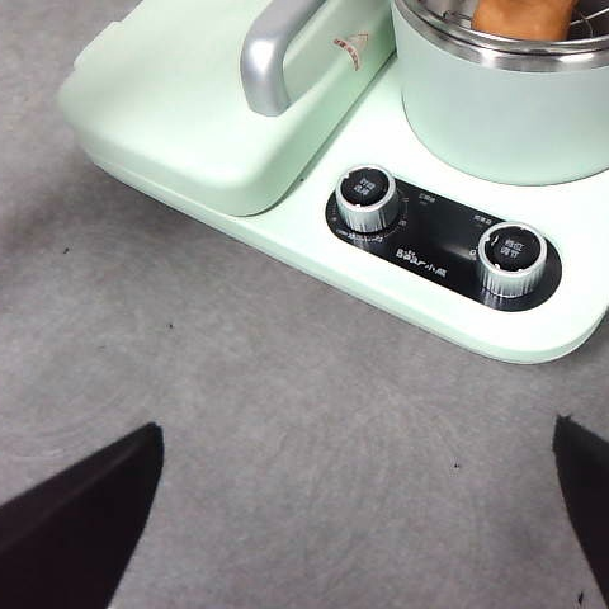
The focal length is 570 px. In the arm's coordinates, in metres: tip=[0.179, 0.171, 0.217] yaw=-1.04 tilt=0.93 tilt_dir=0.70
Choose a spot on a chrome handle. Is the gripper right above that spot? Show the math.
Chrome handle: pixel (269, 37)
Spot straight below the gripper: (439, 561)
Gap right in the picture ≈ -0.060 m
Gap up in the picture ≈ 0.234 m
Picture right, in the arm's axes = (cos(yaw), sin(yaw)) = (cos(-1.04), sin(-1.04)) = (0.506, -0.862)
Picture up, in the arm's axes = (-sin(yaw), cos(yaw)) = (0.862, 0.506)
Move = gap right × picture right + gap up × picture up = -0.060 × (0.506, -0.862) + 0.234 × (0.862, 0.506) = (0.171, 0.170) m
New position = tip + move = (0.179, 0.171) + (0.171, 0.170) = (0.350, 0.341) m
Length of the move = √(0.171² + 0.170²) = 0.241 m
Lined up (within 0.02 m)? 0.241 ≥ 0.02, so no
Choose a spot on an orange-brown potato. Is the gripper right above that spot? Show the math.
Orange-brown potato: pixel (529, 19)
Spot straight below the gripper: (439, 561)
Gap right in the picture ≈ 0.069 m
Gap up in the picture ≈ 0.223 m
Picture right, in the arm's axes = (cos(yaw), sin(yaw)) = (cos(-1.04), sin(-1.04)) = (0.506, -0.862)
Picture up, in the arm's axes = (-sin(yaw), cos(yaw)) = (0.862, 0.506)
Move = gap right × picture right + gap up × picture up = 0.069 × (0.506, -0.862) + 0.223 × (0.862, 0.506) = (0.227, 0.053) m
New position = tip + move = (0.179, 0.171) + (0.227, 0.053) = (0.406, 0.224) m
Length of the move = √(0.227² + 0.053²) = 0.233 m
Lined up (within 0.02 m)? 0.233 ≥ 0.02, so no
